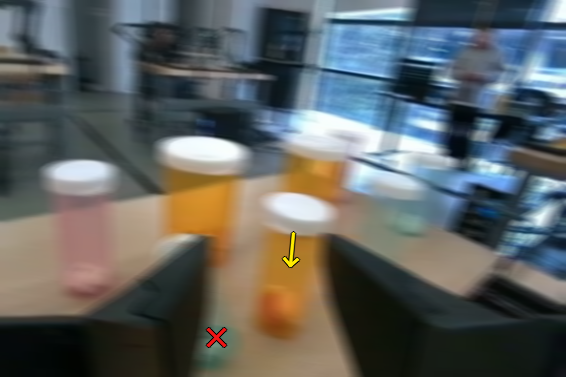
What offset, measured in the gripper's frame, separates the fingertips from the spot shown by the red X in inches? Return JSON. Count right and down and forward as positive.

{"right_in": -0.7, "down_in": 2.2, "forward_in": 0.9}

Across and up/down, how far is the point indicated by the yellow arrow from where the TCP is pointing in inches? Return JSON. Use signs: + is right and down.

{"right_in": 0.5, "down_in": 0.9}

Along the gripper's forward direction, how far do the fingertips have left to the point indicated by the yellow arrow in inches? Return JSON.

{"answer_in": 1.0}

